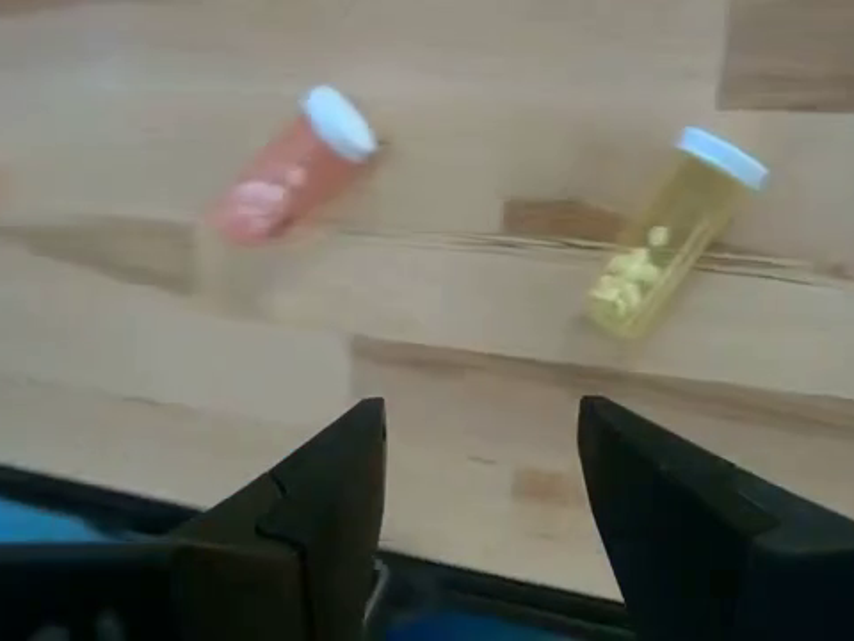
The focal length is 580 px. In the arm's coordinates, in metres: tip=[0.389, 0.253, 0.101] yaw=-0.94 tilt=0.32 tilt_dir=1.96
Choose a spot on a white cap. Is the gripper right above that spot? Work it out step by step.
White cap: pixel (700, 143)
Where the gripper would land: (555, 297)
Gap right in the picture ≈ 0.041 m
Gap up in the picture ≈ 0.052 m
Picture right, in the arm's axes = (cos(yaw), sin(yaw)) = (cos(-0.94), sin(-0.94)) = (0.590, -0.808)
Picture up, in the arm's axes = (-sin(yaw), cos(yaw)) = (0.808, 0.590)
Move = gap right × picture right + gap up × picture up = 0.041 × (0.590, -0.808) + 0.052 × (0.808, 0.590) = (0.066, -0.002) m
Goal = tip + move = (0.389, 0.253) + (0.066, -0.002) = (0.455, 0.251) m
Distance to move = √(0.066² + (-0.002)²) = 0.066 m
Lined up (within 0.02 m)? 0.066 ≥ 0.02, so no
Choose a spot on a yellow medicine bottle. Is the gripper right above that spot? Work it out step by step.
Yellow medicine bottle: pixel (668, 237)
Where the gripper would land: (555, 297)
Gap right in the picture ≈ 0.035 m
Gap up in the picture ≈ 0.022 m
Picture right, in the arm's axes = (cos(yaw), sin(yaw)) = (cos(-0.94), sin(-0.94)) = (0.590, -0.808)
Picture up, in the arm's axes = (-sin(yaw), cos(yaw)) = (0.808, 0.590)
Move = gap right × picture right + gap up × picture up = 0.035 × (0.590, -0.808) + 0.022 × (0.808, 0.590) = (0.038, -0.015) m
Goal = tip + move = (0.389, 0.253) + (0.038, -0.015) = (0.427, 0.238) m
Distance to move = √(0.038² + (-0.015)²) = 0.041 m
Lined up (within 0.02 m)? 0.041 ≥ 0.02, so no
